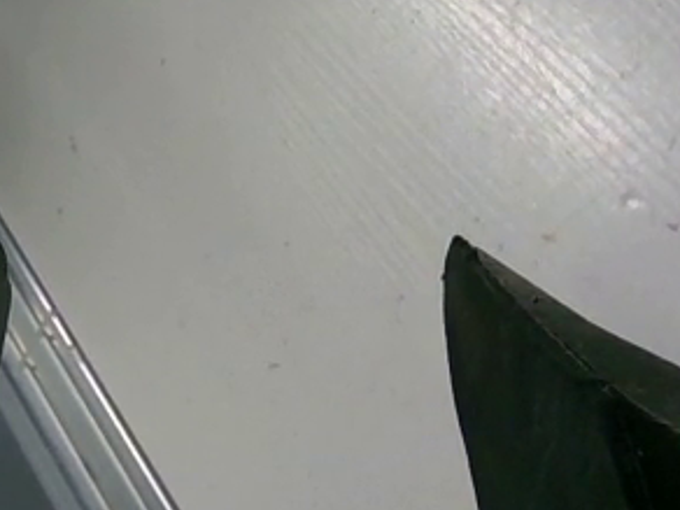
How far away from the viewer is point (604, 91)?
0.303m

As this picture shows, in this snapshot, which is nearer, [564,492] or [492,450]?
[564,492]

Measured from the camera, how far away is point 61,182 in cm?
48.8

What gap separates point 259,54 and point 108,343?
187 mm

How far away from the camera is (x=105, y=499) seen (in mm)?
507

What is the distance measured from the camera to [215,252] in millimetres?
425

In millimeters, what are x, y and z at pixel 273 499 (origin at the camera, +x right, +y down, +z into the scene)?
(-31, 110, 430)

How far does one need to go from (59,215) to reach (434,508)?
0.832 feet

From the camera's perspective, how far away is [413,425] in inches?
14.78

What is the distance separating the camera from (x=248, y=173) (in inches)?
15.93

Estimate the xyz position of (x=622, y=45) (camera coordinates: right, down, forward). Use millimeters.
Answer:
(90, -67, 297)

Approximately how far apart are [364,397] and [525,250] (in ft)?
0.325

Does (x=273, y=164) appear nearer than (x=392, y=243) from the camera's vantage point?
No

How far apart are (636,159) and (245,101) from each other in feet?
0.559

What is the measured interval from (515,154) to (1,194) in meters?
0.328

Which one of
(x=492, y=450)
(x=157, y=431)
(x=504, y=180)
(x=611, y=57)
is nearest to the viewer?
(x=492, y=450)

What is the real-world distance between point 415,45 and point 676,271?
0.120 m

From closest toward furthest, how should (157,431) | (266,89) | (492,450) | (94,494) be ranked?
(492,450) < (266,89) < (157,431) < (94,494)

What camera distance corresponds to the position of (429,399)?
36.8cm

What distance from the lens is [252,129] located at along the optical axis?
39.8cm

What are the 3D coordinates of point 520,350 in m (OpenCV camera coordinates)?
(0.020, 0.010, 0.107)

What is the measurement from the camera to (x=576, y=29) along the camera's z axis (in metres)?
0.305

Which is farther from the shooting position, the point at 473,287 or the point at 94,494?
the point at 94,494
